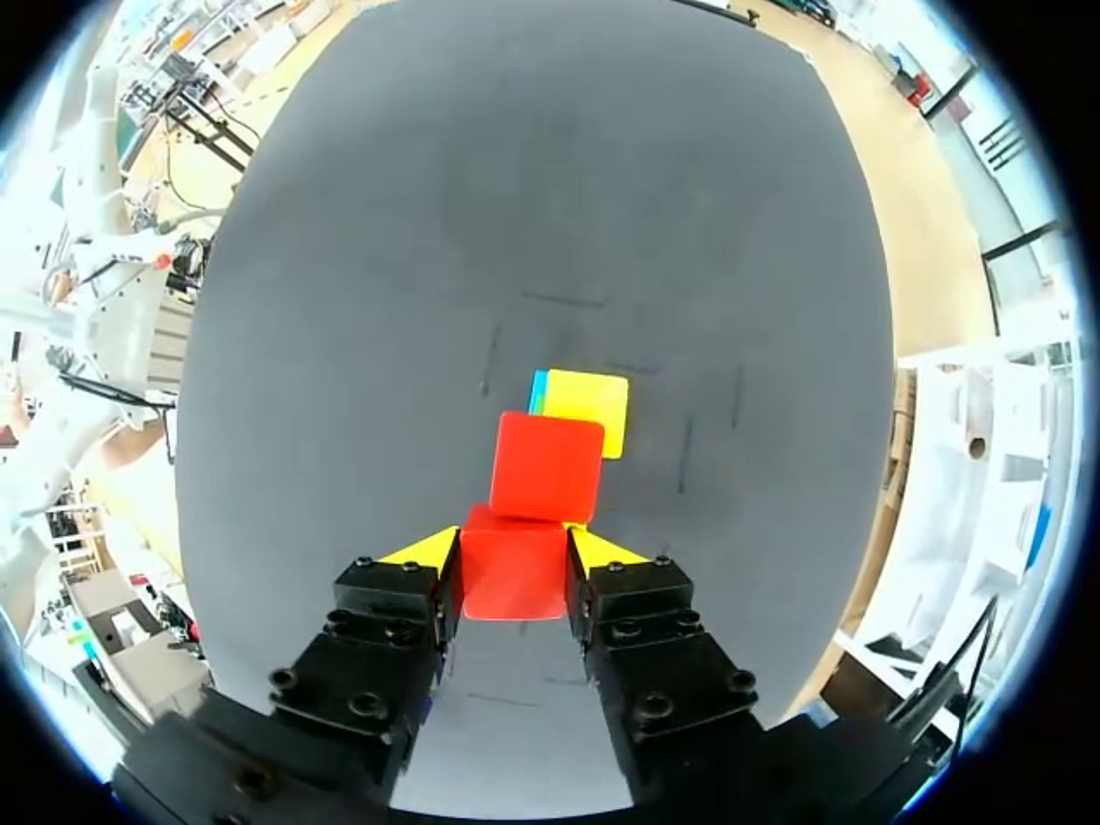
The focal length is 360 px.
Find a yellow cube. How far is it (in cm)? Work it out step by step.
Location: (581, 396)
Edge pixels: (542, 410), (624, 418)
Span in the image = √((624 − 542)² + (418 − 410)²) = 82 px
Physical span ≈ 3.1 cm
Depth = focal length × physical span / span in the image = 360 × 3.1 / 82 = 13.6 cm
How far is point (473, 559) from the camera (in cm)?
9.5
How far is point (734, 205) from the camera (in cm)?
21.3
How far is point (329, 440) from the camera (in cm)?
23.2
